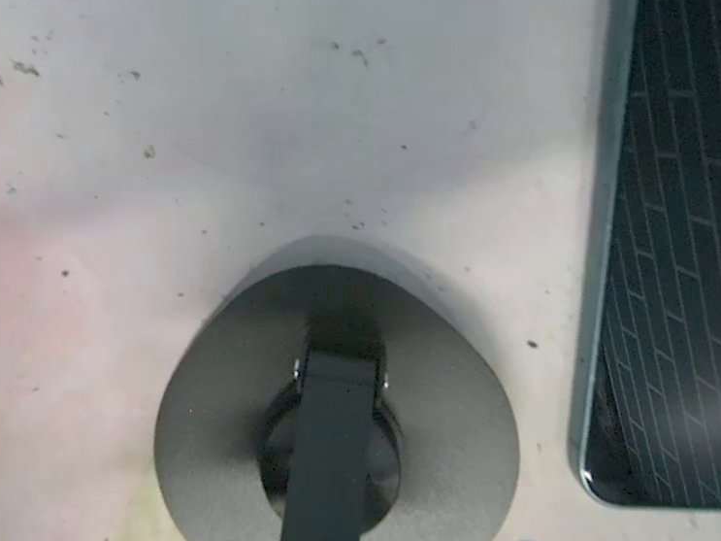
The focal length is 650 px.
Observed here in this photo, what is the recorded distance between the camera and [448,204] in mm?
161

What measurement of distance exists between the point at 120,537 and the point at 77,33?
0.116 meters

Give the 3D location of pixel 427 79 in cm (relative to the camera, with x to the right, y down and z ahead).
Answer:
(1.5, -4.2, 15.4)

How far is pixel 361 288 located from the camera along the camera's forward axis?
0.153m

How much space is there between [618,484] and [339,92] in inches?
4.42

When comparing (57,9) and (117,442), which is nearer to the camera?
(57,9)

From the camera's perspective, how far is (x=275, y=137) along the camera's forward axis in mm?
152

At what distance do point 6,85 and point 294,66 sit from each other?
0.219 feet

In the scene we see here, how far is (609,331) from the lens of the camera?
0.541 ft

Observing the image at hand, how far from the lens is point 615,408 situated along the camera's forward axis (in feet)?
0.556

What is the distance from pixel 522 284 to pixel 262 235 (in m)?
0.065

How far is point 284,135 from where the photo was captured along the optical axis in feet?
0.499

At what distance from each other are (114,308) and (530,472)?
0.365ft

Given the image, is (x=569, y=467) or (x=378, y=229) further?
(x=569, y=467)

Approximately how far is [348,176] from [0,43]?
0.280 feet

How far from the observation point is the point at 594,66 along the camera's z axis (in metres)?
0.160

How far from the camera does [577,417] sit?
6.79 inches

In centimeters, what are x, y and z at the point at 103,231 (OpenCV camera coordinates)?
(-6.1, -0.9, 15.1)

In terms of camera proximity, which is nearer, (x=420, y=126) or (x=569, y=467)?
(x=420, y=126)

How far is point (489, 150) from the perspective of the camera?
0.160m

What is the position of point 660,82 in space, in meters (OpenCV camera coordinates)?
(0.067, -0.041, 0.154)
